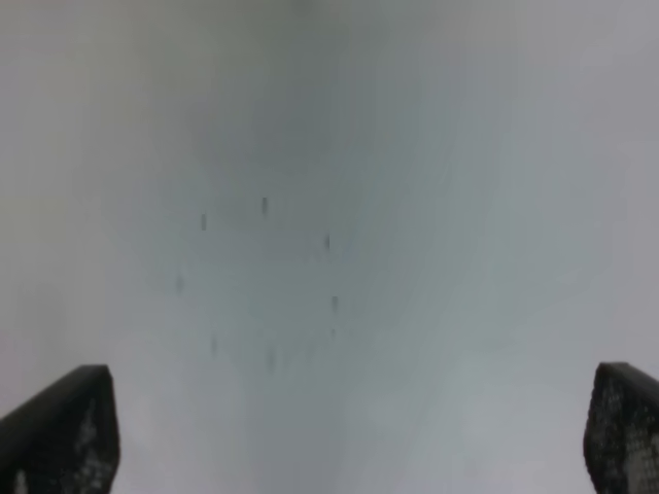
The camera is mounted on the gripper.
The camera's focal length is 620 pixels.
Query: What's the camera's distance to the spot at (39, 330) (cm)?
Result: 29.1 cm.
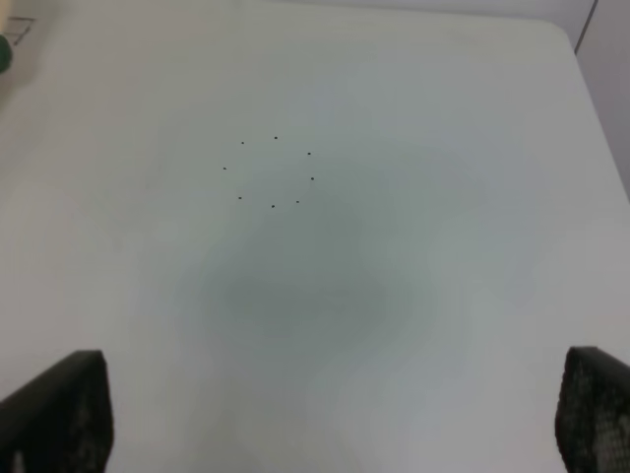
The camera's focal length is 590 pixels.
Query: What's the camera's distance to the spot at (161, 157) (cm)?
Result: 49.5 cm.
